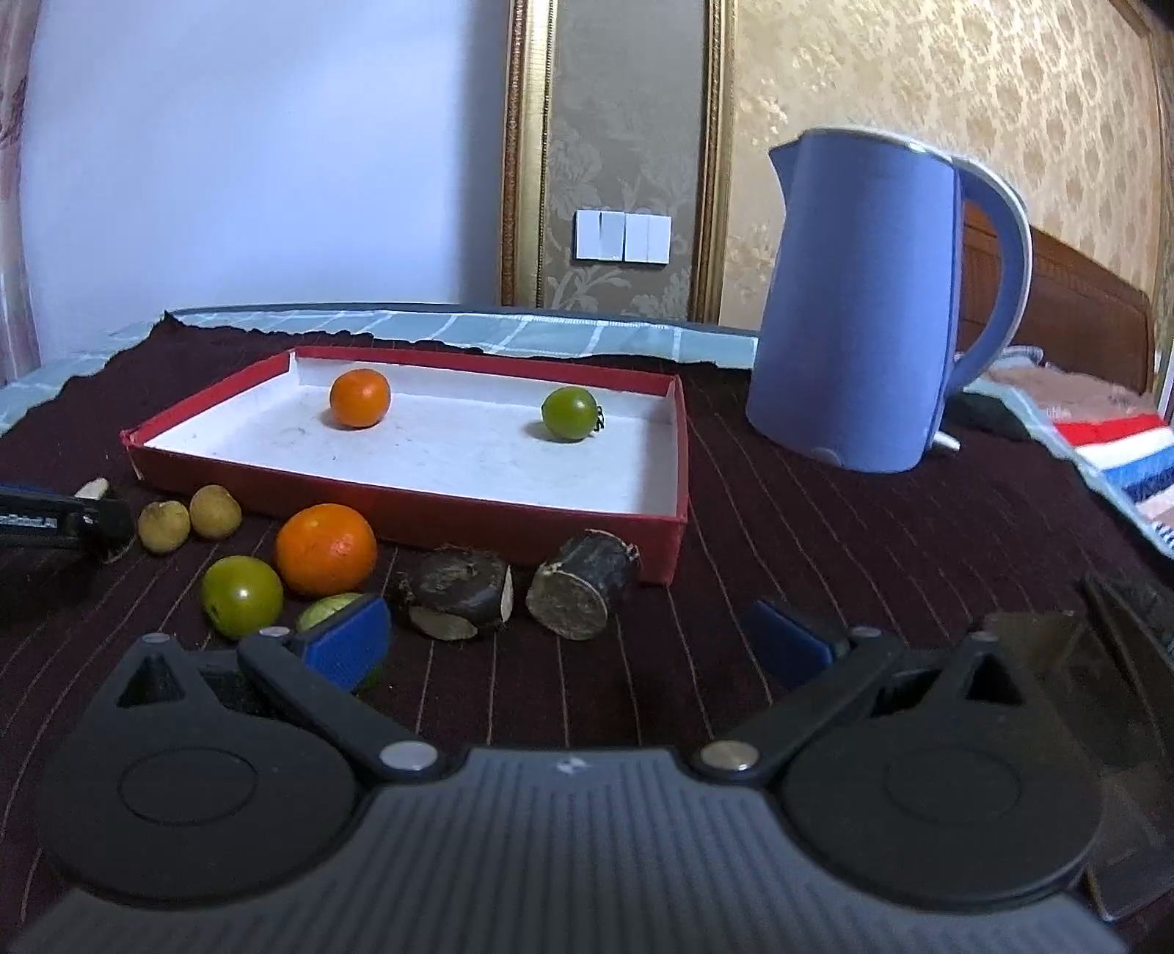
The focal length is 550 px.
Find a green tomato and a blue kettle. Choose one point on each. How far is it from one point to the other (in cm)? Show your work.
Green tomato: pixel (572, 412), depth ≈ 33.6 cm
Blue kettle: pixel (858, 369), depth ≈ 32.2 cm
Difference across the image ≈ 19.1 cm
Depth difference = 33.6 - 32.2 = 1.4 cm
Straight-line distance = √(difference across the image² + depth difference²) = √(19.1² + 1.4²) = 19.2 cm
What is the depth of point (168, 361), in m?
0.513
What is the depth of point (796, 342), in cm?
35.0
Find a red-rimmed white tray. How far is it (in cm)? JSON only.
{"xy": [462, 465], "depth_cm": 31.5}
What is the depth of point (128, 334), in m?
0.679
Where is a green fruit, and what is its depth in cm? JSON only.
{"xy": [242, 597], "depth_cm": 17.4}
